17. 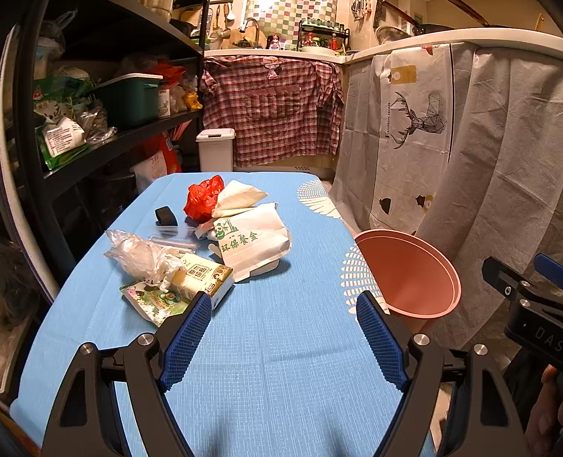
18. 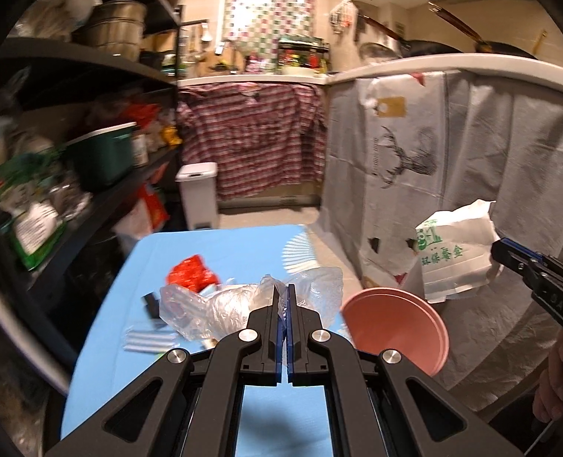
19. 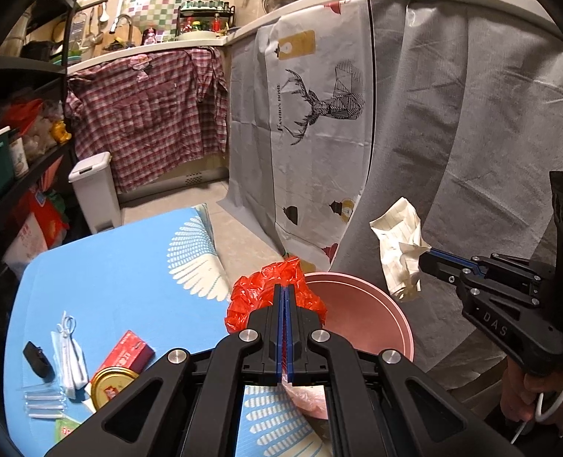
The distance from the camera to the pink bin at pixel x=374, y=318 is 36.5 cm.
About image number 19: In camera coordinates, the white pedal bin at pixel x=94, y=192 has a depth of 71.1 cm.
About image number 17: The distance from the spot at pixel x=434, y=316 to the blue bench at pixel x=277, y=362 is 24.9 cm.
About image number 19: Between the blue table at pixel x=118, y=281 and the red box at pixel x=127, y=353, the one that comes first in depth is the red box.
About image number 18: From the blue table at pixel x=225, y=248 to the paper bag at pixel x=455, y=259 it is 47.9 cm.
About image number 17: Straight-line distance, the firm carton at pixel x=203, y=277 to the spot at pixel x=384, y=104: 74.4 cm.
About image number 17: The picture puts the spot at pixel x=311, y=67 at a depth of 105.5 cm.
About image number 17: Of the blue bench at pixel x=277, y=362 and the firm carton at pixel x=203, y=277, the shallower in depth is the blue bench.
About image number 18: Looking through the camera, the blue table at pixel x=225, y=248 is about 54.2 cm away.
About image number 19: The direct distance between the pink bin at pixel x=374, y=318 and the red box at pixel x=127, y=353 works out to 38.6 cm.
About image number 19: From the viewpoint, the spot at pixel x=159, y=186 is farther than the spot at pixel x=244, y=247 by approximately 26.4 cm.
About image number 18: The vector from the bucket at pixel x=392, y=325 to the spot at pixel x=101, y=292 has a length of 77.9 cm.
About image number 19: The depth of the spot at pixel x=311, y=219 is 58.9 cm.
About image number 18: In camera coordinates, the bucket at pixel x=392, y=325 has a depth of 48.3 cm.
